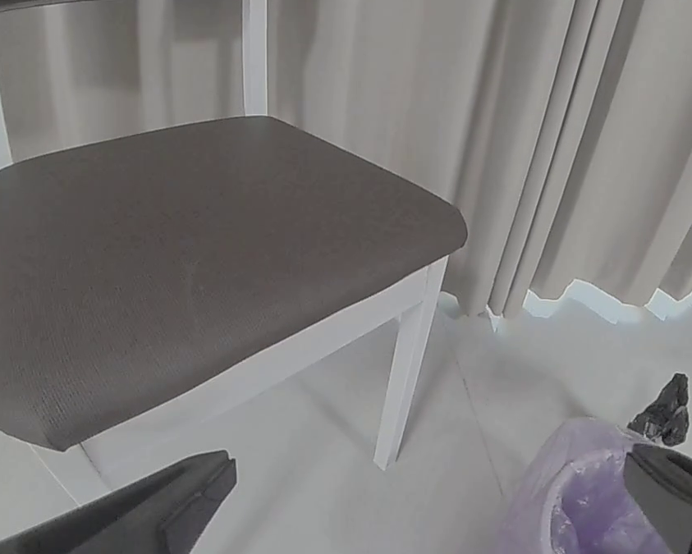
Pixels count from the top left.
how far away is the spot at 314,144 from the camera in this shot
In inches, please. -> 18.8 inches, roughly.
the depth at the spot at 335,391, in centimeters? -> Its depth is about 74.9 centimeters.
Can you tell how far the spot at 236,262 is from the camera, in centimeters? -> Maybe 28.3 centimeters.
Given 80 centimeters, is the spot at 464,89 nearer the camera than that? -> Yes.
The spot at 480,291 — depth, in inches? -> Roughly 33.9 inches.
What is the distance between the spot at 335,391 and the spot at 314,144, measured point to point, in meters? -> roughly 0.446 meters
